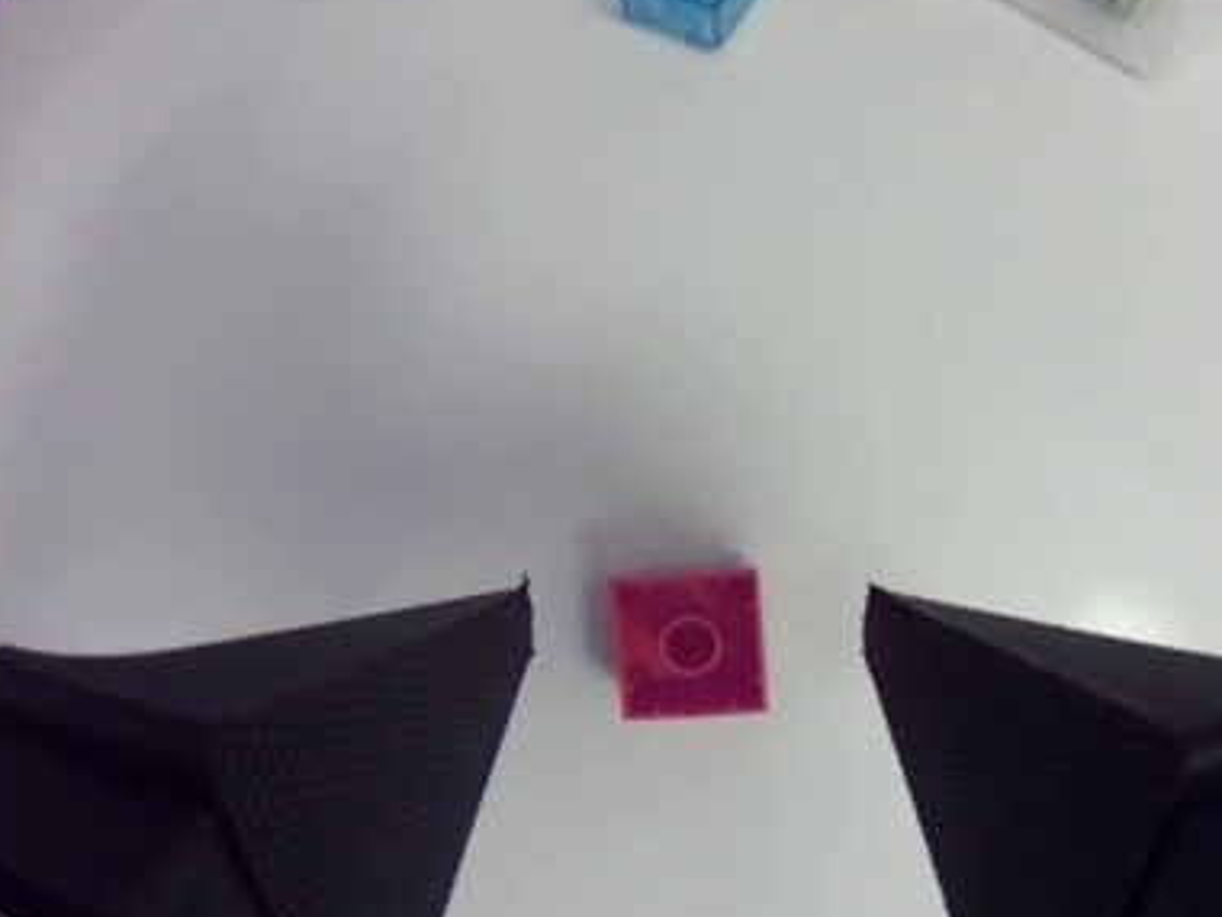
| object width the red brick | 3 cm. |
| the table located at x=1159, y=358 / the red brick located at x=686, y=648 distance | 15 cm. |
